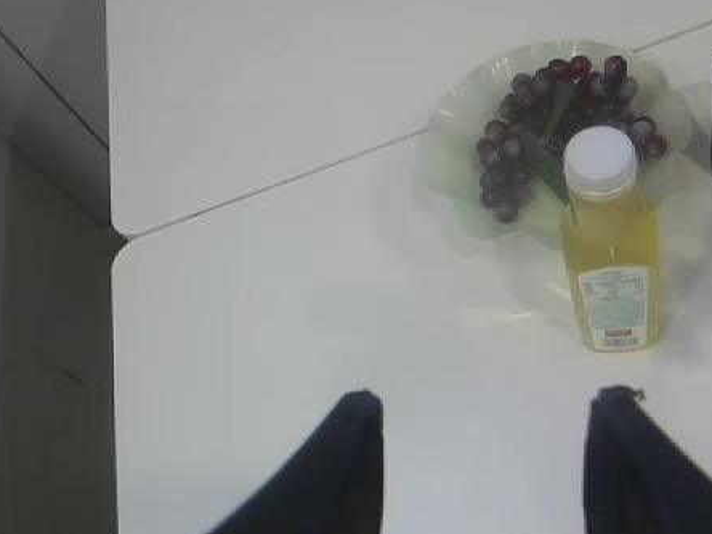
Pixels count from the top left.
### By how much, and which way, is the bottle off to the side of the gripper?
0.081 meters right

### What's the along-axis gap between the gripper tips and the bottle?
0.339 meters

